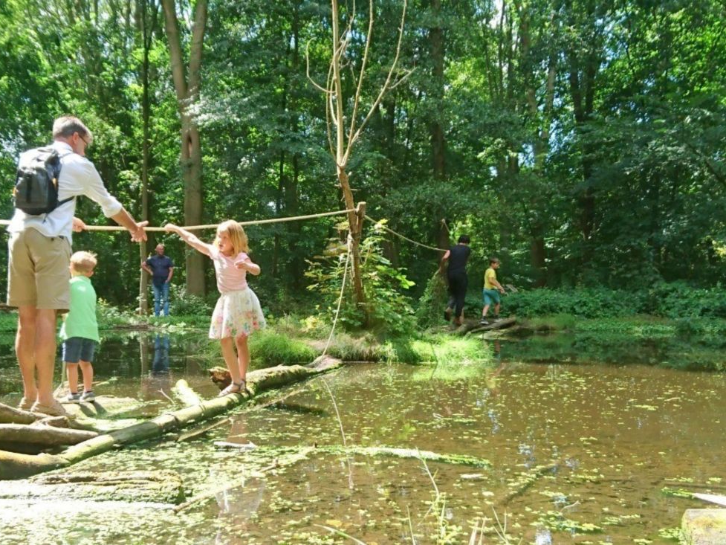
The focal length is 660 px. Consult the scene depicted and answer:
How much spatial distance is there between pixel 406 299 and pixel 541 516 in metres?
7.38

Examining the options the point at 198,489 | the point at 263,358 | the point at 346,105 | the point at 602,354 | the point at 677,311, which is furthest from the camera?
the point at 346,105

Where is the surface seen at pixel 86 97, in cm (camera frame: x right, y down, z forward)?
(-988, -627, 2365)

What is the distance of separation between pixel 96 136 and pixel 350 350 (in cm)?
1657

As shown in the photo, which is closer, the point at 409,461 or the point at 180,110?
the point at 409,461

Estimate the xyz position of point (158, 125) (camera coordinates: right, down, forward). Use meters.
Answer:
(-7.07, -5.09, 22.84)

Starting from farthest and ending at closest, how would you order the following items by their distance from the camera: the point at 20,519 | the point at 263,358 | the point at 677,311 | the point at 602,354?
the point at 677,311 → the point at 602,354 → the point at 263,358 → the point at 20,519

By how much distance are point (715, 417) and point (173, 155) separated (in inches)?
877

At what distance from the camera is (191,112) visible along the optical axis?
17.6 metres

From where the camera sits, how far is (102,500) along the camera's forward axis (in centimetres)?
293

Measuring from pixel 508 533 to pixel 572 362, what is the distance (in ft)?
21.2

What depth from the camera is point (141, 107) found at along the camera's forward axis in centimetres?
2370

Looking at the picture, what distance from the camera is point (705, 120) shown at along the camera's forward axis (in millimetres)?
18452

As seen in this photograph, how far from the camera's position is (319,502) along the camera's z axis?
9.90 ft

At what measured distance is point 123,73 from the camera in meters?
23.5

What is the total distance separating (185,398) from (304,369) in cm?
205

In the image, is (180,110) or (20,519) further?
(180,110)

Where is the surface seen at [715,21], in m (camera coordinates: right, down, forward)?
(10.86, -7.72, 20.06)

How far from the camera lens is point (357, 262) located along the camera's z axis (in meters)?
8.60

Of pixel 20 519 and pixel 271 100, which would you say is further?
pixel 271 100

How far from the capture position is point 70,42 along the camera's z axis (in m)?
22.5

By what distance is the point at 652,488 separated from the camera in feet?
10.8

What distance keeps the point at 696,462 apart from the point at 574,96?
69.2 feet
